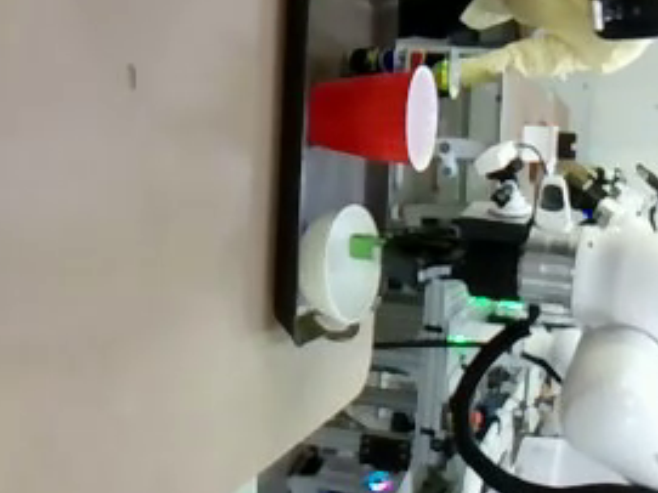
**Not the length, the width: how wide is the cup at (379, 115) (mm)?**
77 mm

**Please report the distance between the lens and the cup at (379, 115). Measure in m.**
0.795 m

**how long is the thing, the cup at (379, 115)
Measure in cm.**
12.7 cm

